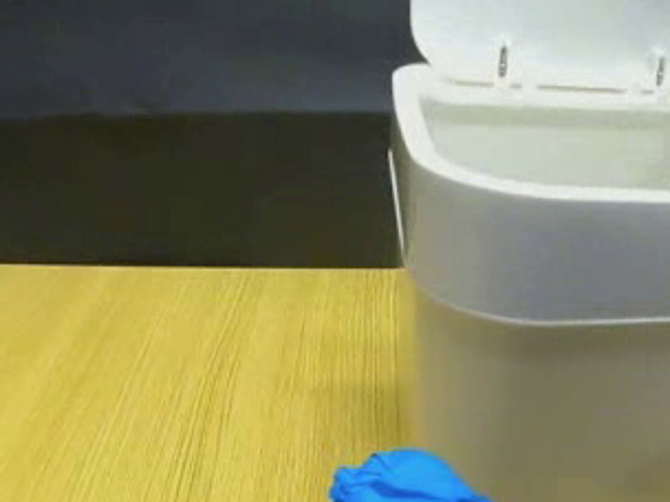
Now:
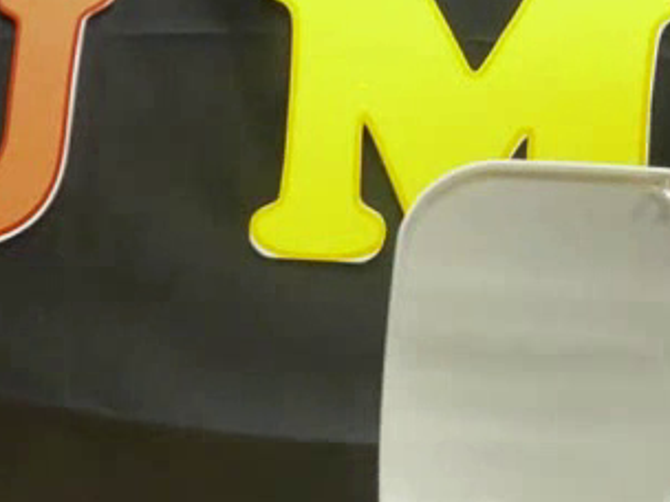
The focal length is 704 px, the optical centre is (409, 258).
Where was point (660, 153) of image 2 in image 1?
out of view
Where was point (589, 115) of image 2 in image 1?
out of view
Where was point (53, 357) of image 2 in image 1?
[86, 81]
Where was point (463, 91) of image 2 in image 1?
out of view
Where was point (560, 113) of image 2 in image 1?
out of view
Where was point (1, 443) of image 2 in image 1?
[33, 177]
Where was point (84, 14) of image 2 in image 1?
out of view
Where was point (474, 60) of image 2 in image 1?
out of view
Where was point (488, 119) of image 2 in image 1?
out of view
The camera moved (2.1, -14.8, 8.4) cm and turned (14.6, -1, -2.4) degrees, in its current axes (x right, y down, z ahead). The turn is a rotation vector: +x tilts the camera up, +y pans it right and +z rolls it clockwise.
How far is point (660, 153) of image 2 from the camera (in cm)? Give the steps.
Match in image 1: out of view, so can't triangulate
Estimated depth ≈ 56.4 cm
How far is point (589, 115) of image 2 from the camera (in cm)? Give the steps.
Match in image 1: out of view, so can't triangulate
Estimated depth ≈ 56.1 cm
